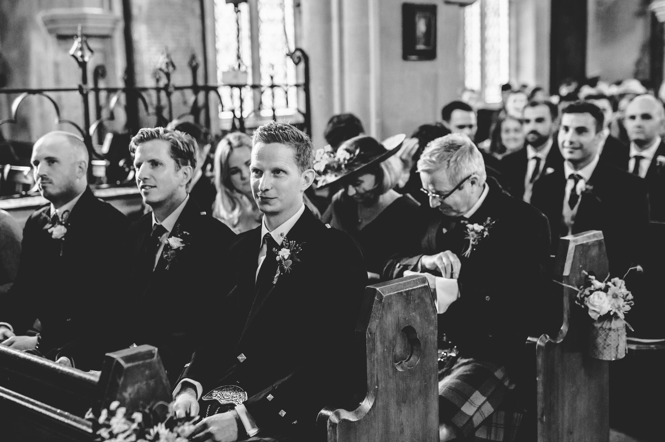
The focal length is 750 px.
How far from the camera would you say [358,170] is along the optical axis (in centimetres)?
407

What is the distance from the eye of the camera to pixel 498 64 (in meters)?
16.8

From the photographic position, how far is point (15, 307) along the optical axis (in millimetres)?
3572

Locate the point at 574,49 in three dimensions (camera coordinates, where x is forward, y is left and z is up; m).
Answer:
(16.53, -5.37, 3.81)

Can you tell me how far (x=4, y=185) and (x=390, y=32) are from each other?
13.4 feet

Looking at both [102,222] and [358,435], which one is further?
[102,222]

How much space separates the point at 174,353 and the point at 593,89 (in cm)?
1059

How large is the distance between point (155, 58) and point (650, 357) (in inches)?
368

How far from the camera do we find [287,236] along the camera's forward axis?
8.48 feet

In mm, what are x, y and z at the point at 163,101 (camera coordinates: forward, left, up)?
(12062, 2732, 1942)

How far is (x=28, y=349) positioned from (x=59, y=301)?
10.2 inches

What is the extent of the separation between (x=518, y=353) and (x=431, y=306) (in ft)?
2.67

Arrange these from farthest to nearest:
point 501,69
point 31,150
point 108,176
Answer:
point 501,69, point 31,150, point 108,176

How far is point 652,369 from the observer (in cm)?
416

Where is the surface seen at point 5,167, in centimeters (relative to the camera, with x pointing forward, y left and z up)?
(706, 310, 50)

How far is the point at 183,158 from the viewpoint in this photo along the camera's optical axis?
10.5ft

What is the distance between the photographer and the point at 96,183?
7211mm

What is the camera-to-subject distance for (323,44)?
7.84m

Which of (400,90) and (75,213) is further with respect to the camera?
(400,90)

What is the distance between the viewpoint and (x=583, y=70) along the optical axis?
1659 centimetres

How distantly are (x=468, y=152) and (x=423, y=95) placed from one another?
476 cm

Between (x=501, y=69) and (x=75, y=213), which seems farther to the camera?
(x=501, y=69)

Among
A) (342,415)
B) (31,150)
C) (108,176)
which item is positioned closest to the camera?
(342,415)
